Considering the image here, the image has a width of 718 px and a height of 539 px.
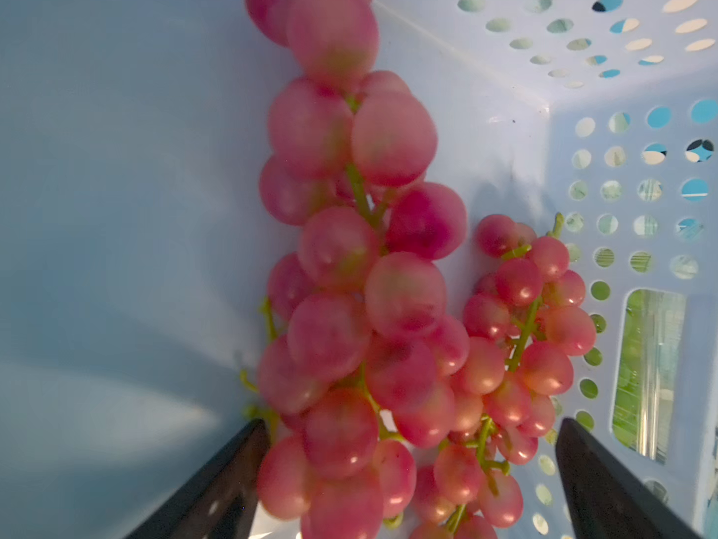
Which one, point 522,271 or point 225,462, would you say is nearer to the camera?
point 225,462

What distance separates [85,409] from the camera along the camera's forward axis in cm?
8.8

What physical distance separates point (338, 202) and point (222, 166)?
3.2cm

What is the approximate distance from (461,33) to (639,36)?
6.2 centimetres

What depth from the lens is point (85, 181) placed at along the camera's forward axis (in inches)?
3.18

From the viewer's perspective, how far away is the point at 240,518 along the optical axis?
0.092 meters

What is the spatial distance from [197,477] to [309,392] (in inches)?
1.05

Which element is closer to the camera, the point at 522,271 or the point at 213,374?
the point at 213,374

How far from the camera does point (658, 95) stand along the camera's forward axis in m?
0.126

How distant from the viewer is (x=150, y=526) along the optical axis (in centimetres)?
6.8

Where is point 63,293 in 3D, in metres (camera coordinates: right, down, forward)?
(-0.062, 0.004, 0.082)

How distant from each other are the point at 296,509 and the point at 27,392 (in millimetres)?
62

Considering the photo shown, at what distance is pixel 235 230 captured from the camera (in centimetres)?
9.7

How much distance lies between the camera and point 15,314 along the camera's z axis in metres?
0.079

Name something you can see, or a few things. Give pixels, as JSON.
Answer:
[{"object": "red grapes", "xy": [352, 329]}]

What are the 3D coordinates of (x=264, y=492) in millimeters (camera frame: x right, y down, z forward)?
(-22, 50, 88)

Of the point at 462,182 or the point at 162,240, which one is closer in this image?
the point at 162,240

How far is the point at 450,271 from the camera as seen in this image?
0.141 metres
